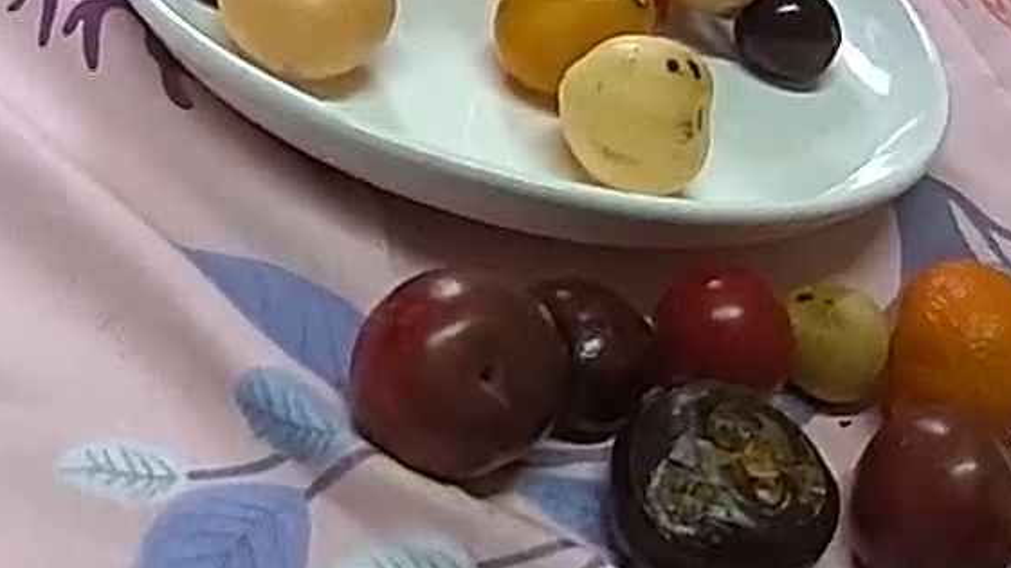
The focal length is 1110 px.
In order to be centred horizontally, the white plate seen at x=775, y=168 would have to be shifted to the left.
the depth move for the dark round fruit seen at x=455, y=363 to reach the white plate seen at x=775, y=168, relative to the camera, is farther
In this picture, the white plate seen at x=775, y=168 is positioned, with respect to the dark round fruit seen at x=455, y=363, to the right.
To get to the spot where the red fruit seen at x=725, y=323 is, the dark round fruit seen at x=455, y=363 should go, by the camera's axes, 6.0 centimetres to the right, 0.9 centimetres up and 3.1 centimetres forward.
